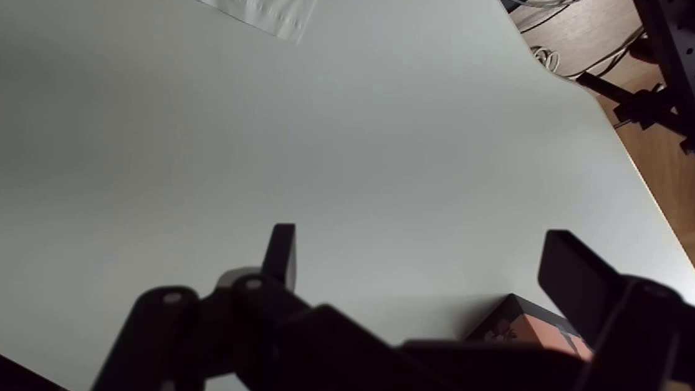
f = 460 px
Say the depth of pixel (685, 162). The depth is 152.3 cm.
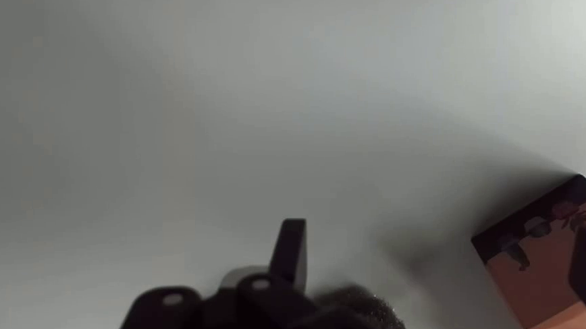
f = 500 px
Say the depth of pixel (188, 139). The depth is 41.0 cm.
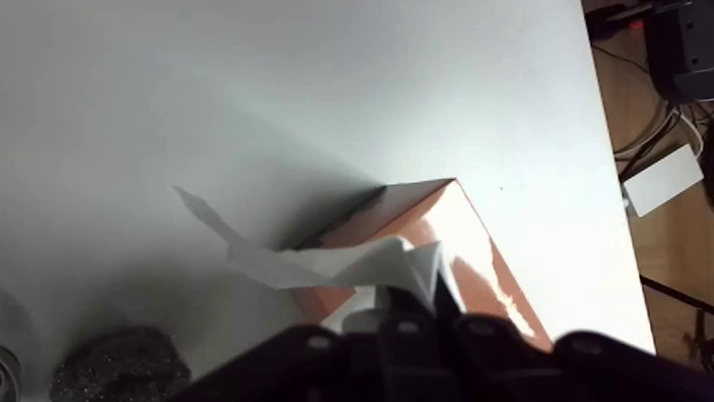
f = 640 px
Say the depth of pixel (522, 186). The depth is 57.2 cm.
